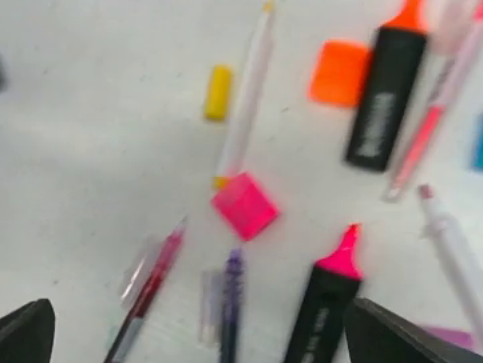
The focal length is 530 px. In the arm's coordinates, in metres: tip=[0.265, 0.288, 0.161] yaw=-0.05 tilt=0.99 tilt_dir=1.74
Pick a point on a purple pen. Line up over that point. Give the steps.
Purple pen: pixel (233, 287)
Going straight down, the gripper lands at: (285, 280)
Gap right in the image ≈ -0.028 m
Gap up in the image ≈ -0.004 m
Image right, in the arm's axes = (cos(yaw), sin(yaw)) = (cos(-0.05), sin(-0.05)) = (0.999, -0.050)
Image up, in the arm's axes = (-sin(yaw), cos(yaw)) = (0.050, 0.999)
Move = gap right * image right + gap up * image up = -0.028 * (0.999, -0.050) + (-0.004) * (0.050, 0.999) = (-0.028, -0.003) m
Target = tip + move = (0.265, 0.288) + (-0.028, -0.003) = (0.237, 0.285) m
Length of the move = sqrt((-0.028)^2 + (-0.003)^2) = 0.028 m
Lined up already (within 0.02 m)? 0.028 >= 0.02, so no
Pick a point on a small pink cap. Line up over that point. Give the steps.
Small pink cap: pixel (248, 209)
Going straight down, the gripper lands at: (285, 280)
Gap right in the image ≈ -0.018 m
Gap up in the image ≈ 0.038 m
Image right, in the arm's axes = (cos(yaw), sin(yaw)) = (cos(-0.05), sin(-0.05)) = (0.999, -0.050)
Image up, in the arm's axes = (-sin(yaw), cos(yaw)) = (0.050, 0.999)
Move = gap right * image right + gap up * image up = -0.018 * (0.999, -0.050) + 0.038 * (0.050, 0.999) = (-0.016, 0.039) m
Target = tip + move = (0.265, 0.288) + (-0.016, 0.039) = (0.249, 0.327) m
Length of the move = sqrt((-0.016)^2 + 0.039^2) = 0.042 m
Lined up already (within 0.02 m)? 0.042 >= 0.02, so no
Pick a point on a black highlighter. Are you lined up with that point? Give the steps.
Black highlighter: pixel (402, 38)
Going straight down, the gripper lands at: (285, 280)
Gap right in the image ≈ 0.064 m
Gap up in the image ≈ 0.123 m
Image right, in the arm's axes = (cos(yaw), sin(yaw)) = (cos(-0.05), sin(-0.05)) = (0.999, -0.050)
Image up, in the arm's axes = (-sin(yaw), cos(yaw)) = (0.050, 0.999)
Move = gap right * image right + gap up * image up = 0.064 * (0.999, -0.050) + 0.123 * (0.050, 0.999) = (0.070, 0.120) m
Target = tip + move = (0.265, 0.288) + (0.070, 0.120) = (0.335, 0.408) m
Length of the move = sqrt(0.070^2 + 0.120^2) = 0.139 m
Lined up (within 0.02 m)? 0.139 >= 0.02, so no
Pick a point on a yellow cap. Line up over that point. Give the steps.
Yellow cap: pixel (217, 98)
Going straight down, the gripper lands at: (285, 280)
Gap right in the image ≈ -0.037 m
Gap up in the image ≈ 0.103 m
Image right, in the arm's axes = (cos(yaw), sin(yaw)) = (cos(-0.05), sin(-0.05)) = (0.999, -0.050)
Image up, in the arm's axes = (-sin(yaw), cos(yaw)) = (0.050, 0.999)
Move = gap right * image right + gap up * image up = -0.037 * (0.999, -0.050) + 0.103 * (0.050, 0.999) = (-0.032, 0.105) m
Target = tip + move = (0.265, 0.288) + (-0.032, 0.105) = (0.233, 0.393) m
Length of the move = sqrt((-0.032)^2 + 0.105^2) = 0.110 m
Lined up already (within 0.02 m)? 0.110 >= 0.02, so no
